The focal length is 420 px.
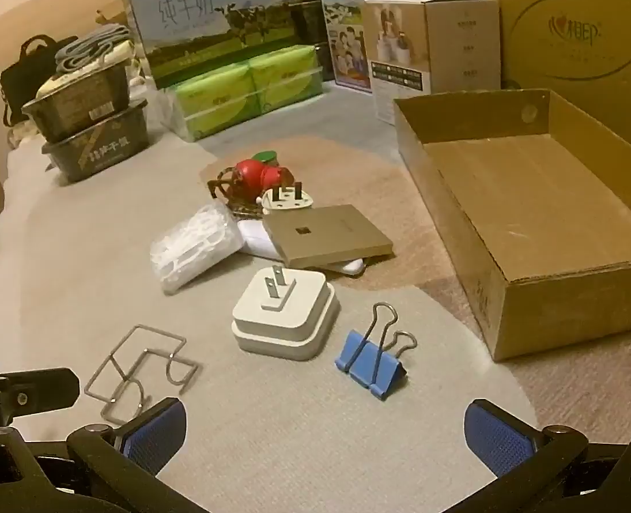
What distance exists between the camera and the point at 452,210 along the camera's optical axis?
0.304 m

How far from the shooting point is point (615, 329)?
24.1 centimetres

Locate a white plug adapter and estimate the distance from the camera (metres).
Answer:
(285,313), 0.283 metres

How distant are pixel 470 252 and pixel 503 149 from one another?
274 mm

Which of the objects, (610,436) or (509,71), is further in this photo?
(509,71)

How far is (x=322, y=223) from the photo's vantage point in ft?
1.236

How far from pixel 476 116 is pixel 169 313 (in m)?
0.415

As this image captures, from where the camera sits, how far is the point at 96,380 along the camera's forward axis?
0.300 meters

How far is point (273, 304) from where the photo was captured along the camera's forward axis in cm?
28.7

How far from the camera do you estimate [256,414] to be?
25.6 centimetres

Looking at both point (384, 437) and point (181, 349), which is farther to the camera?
point (181, 349)

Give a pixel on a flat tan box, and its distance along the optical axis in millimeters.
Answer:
(329,236), 355 millimeters

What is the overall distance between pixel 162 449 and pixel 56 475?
0.034 meters

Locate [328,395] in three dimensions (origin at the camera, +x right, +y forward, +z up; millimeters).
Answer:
(8, 260, -87)

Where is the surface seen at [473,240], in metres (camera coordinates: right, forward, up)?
(0.100, 0.260, 0.011)

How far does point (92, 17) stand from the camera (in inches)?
53.74

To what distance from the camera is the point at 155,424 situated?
10.0 centimetres

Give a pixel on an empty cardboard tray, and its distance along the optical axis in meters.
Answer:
[608,297], 0.222 meters

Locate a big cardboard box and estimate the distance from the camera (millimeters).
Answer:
(608, 33), 352 millimeters

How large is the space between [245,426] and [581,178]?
0.420 metres

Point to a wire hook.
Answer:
(127, 378)

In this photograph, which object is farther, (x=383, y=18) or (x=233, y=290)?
(x=383, y=18)

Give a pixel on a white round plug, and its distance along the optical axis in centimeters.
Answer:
(287,197), 42.5 centimeters
